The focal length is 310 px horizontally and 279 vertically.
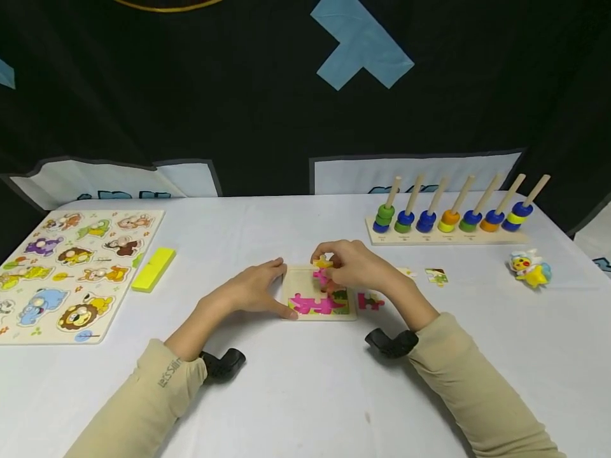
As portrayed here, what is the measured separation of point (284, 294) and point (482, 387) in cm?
27.5

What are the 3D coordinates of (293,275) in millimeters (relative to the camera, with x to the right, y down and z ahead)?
(-20, 85, 506)

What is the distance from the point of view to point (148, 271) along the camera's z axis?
0.498 meters

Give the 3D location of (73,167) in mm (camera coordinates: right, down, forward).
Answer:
(-446, -131, 588)

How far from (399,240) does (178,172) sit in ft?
1.471

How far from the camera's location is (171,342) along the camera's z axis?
34.1cm

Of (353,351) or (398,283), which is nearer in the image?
(398,283)

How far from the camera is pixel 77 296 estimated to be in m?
0.462

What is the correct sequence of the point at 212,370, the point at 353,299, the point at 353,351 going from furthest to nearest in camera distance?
the point at 353,299
the point at 353,351
the point at 212,370

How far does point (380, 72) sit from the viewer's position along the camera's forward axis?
46.7 centimetres

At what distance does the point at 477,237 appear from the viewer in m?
0.572

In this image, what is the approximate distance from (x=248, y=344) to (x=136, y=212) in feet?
1.267

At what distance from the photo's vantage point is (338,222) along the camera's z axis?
0.604 m

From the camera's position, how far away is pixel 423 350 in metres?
0.329

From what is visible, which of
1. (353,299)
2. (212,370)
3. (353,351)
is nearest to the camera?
(212,370)

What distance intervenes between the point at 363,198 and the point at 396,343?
372 mm

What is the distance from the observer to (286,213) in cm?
61.6

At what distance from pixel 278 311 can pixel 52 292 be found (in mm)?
350

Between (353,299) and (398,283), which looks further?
(353,299)

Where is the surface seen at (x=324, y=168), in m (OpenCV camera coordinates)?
(0.039, -0.134, 0.618)

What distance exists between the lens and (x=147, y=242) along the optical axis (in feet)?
1.803

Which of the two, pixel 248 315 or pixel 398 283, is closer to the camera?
pixel 398 283

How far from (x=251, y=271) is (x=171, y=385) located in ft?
0.552
